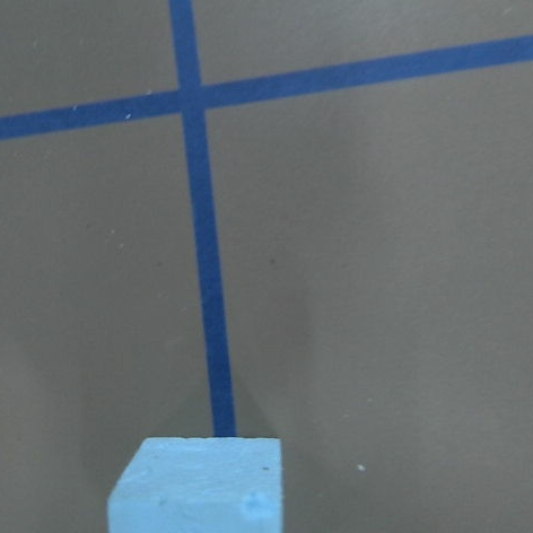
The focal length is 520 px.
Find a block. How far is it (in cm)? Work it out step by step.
Pixel: (243, 470)
Edge pixels: (115, 485), (281, 485)
Apparent span = 281 − 115 = 166 px
Actual span ≈ 5.5 cm
Depth = focal length × actual span ÷ apparent span = 520 × 5.5 ÷ 166 = 17.2 cm
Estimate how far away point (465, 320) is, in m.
0.218
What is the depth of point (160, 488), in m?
0.172
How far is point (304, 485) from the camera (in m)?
0.227
